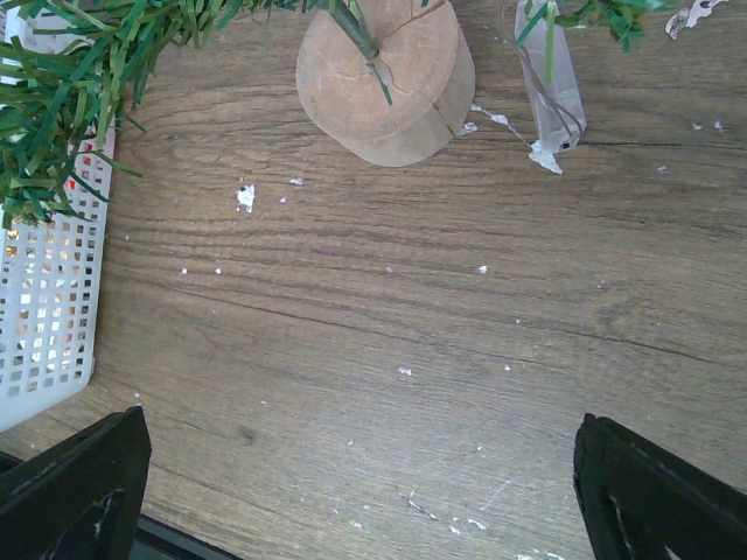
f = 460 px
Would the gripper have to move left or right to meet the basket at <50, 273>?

Left.

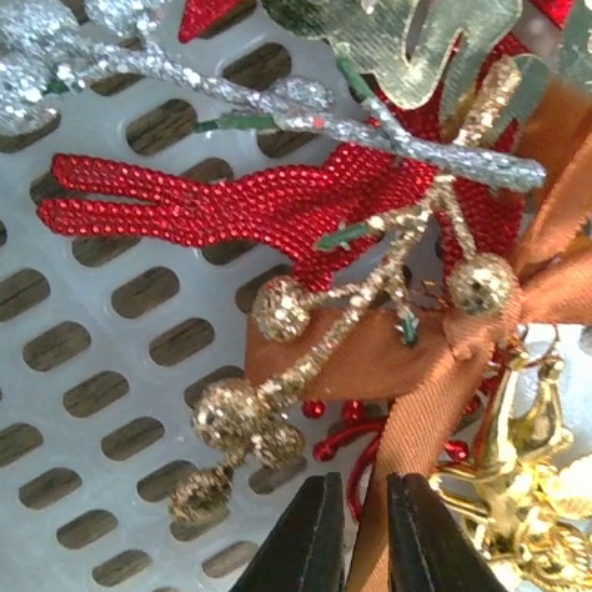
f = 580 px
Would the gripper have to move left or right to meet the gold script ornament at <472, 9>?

Right.

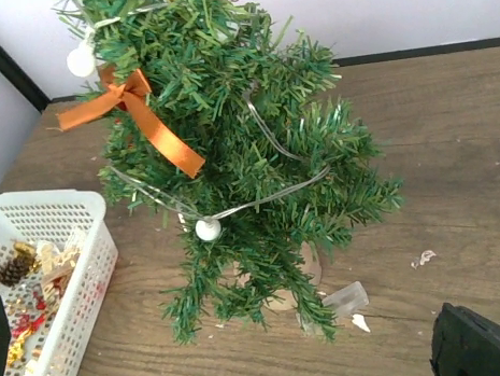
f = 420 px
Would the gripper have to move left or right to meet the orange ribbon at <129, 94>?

Left.

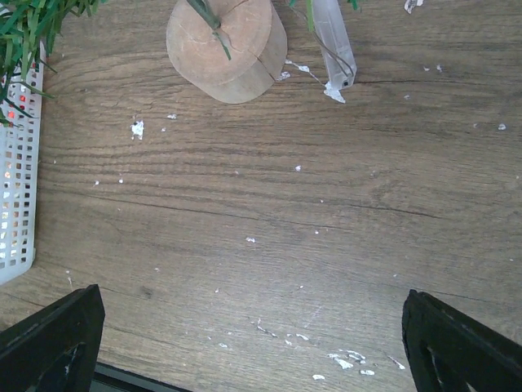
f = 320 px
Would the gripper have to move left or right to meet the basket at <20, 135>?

Left.

